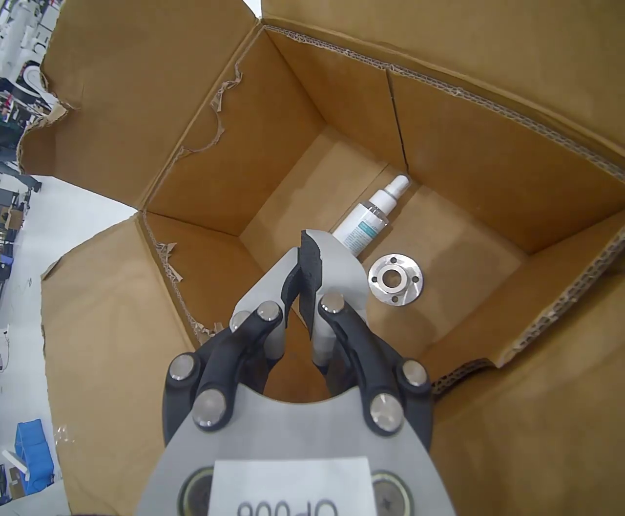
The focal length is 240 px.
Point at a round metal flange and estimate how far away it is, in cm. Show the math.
Location: (396, 278)
Endpoints: (395, 253), (395, 305)
Size in pixels = 305 - 253 = 52 px
True size ≈ 5.6 cm
Distance = focal length * true size / size in pixels = 240 * 5.6 / 52 = 25.8 cm
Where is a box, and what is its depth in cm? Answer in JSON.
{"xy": [241, 133], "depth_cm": 26.7}
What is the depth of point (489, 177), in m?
0.157
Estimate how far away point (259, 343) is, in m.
0.079
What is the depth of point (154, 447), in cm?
14.1
